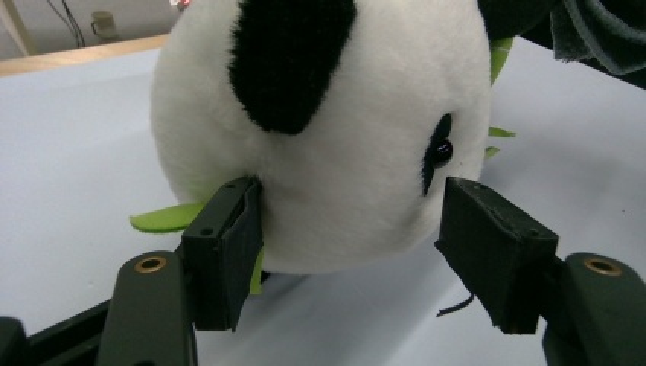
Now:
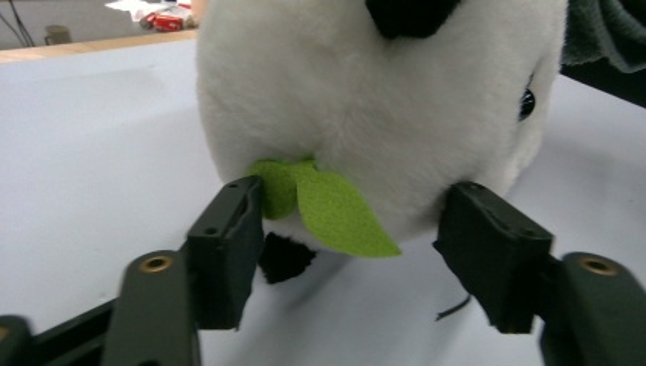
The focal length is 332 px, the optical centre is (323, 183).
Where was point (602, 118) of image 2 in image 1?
[623, 118]
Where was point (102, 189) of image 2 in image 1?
[103, 191]
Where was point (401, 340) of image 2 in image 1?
[342, 339]
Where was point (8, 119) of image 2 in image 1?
[33, 126]
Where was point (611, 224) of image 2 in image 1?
[594, 237]
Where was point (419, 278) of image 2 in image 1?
[373, 283]
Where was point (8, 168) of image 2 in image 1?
[30, 171]
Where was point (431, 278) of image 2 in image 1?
[385, 283]
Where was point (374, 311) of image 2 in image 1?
[322, 311]
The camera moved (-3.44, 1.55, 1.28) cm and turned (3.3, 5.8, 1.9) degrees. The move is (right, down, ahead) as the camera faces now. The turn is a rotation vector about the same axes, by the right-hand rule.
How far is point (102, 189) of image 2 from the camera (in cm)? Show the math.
In image 1: (103, 191)
Lens distortion: small
Corrected for the turn = (103, 191) rotated by (-3.3, -5.8, -1.9) degrees = (51, 220)
Parallax in x = 51 - 102 = -51 px
Pixels from centre = 51 - 323 = -272 px
Depth = (focal length * move right - pixels from centre * move ahead) / parallax = (332 * (-3.44) - (-272) * 1.28) / (-51) = (-1142.08 - (-348.16)) / (-51) = -793.92 / (-51) = 15.6 cm
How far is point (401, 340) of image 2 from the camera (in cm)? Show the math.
In image 1: (342, 339)
Lens distortion: small
Corrected for the turn = (342, 339) rotated by (-3.3, -5.8, -1.9) degrees = (314, 363)
Parallax in x = 314 - 401 = -87 px
Pixels from centre = 314 - 323 = -9 px
Depth = (focal length * move right - pixels from centre * move ahead) / parallax = (332 * (-3.44) - (-9) * 1.28) / (-87) = (-1142.08 - (-11.52)) / (-87) = -1130.56 / (-87) = 13.0 cm
